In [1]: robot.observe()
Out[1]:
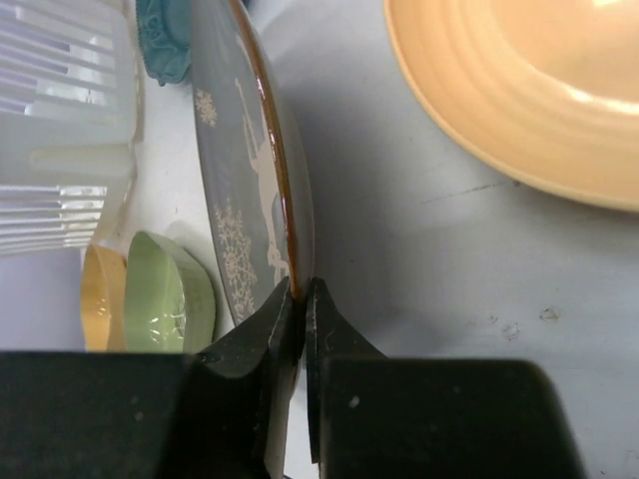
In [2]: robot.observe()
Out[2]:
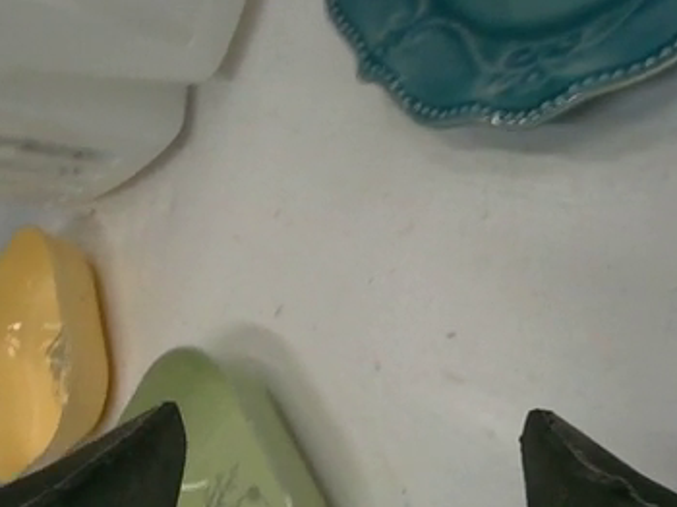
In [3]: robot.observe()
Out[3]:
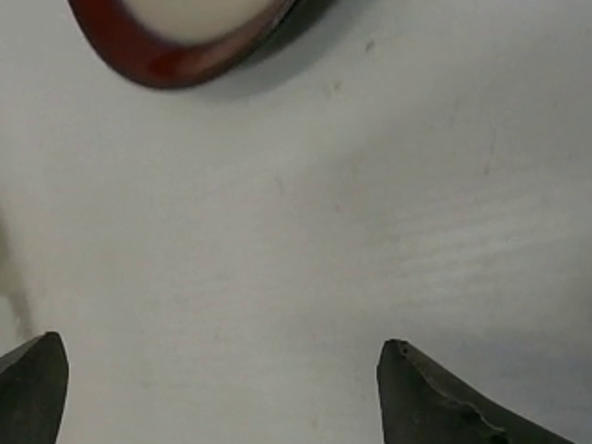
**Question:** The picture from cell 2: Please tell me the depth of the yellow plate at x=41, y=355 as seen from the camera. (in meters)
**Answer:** 0.513 meters

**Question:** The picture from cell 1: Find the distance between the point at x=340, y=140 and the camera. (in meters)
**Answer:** 0.206 meters

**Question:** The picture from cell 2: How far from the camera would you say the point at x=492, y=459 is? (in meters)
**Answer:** 0.249 meters

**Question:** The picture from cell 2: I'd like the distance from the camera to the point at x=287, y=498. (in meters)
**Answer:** 0.269 meters

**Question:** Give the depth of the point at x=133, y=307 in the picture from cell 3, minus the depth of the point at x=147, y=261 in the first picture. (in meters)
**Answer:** -0.075 meters

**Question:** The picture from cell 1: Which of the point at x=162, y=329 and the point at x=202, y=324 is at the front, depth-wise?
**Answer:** the point at x=202, y=324

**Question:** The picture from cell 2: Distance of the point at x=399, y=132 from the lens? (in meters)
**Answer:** 0.302 meters

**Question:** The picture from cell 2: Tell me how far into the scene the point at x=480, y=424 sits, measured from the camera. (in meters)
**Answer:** 0.254 meters

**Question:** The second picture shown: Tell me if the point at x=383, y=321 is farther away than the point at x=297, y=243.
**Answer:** no

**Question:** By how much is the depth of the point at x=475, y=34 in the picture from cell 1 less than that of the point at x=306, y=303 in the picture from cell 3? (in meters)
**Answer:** 0.076 meters

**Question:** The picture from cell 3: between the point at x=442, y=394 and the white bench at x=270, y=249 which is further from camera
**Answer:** the white bench at x=270, y=249

